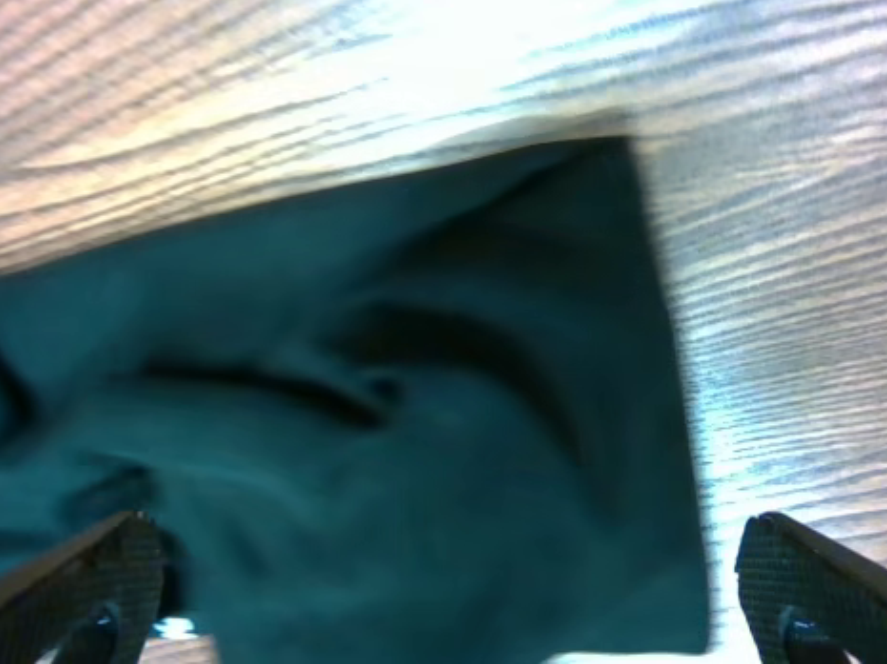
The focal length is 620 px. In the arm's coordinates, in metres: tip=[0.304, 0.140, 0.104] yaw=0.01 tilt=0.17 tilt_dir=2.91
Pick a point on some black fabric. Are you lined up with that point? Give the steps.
Black fabric: pixel (350, 371)
Spot straight below the gripper: (508, 300)
Gap right in the image ~ -0.053 m
Gap up in the image ~ -0.028 m
Image right, in the arm's axes = (cos(yaw), sin(yaw)) = (cos(0.01), sin(0.01)) = (1.000, 0.010)
Image up, in the arm's axes = (-sin(yaw), cos(yaw)) = (-0.010, 1.000)
Move = gap right * image right + gap up * image up = -0.053 * (1.000, 0.010) + (-0.028) * (-0.010, 1.000) = (-0.053, -0.029) m
Target = tip + move = (0.304, 0.140) + (-0.053, -0.029) = (0.251, 0.111) m
Distance to move = sqrt((-0.053)**2 + (-0.029)**2) = 0.060 m
Lined up (within 0.02 m)? 0.060 >= 0.02, so no
